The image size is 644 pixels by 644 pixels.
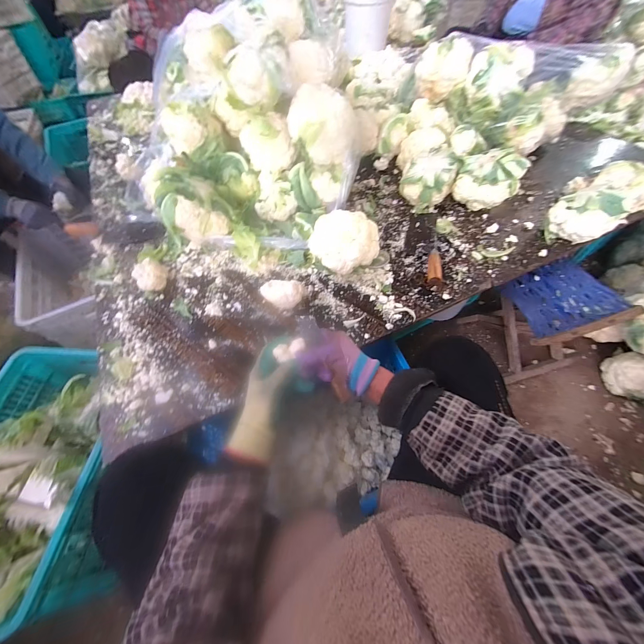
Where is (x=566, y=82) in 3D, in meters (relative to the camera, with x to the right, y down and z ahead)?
(0.860, -0.845, 0.984)

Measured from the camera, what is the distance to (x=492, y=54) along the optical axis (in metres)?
0.842

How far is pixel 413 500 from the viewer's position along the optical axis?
37.7cm

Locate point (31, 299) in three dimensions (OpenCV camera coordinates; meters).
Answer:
(-0.944, -0.074, 0.910)

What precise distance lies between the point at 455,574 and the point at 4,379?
1086 millimetres

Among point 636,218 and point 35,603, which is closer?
point 35,603

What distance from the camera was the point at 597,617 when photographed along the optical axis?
144mm

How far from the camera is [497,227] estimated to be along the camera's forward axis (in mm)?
822

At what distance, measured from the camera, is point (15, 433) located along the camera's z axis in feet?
2.119

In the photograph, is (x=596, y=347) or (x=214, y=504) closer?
(x=214, y=504)

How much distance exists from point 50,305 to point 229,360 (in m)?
0.836

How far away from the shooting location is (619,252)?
3.761 ft

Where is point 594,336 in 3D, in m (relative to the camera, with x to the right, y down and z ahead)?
(0.986, 0.051, 1.010)

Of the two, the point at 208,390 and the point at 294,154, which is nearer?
the point at 208,390

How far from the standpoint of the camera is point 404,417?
409mm

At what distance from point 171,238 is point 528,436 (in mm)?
914

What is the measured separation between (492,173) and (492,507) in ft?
2.709

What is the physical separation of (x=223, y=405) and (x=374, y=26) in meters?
2.183

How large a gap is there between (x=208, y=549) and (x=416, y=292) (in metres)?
0.617

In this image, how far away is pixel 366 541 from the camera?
0.257m

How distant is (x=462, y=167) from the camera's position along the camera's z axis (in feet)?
2.666

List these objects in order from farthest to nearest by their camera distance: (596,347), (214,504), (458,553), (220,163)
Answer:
(596,347) → (220,163) → (214,504) → (458,553)

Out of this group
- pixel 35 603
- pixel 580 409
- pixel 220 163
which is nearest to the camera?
pixel 35 603
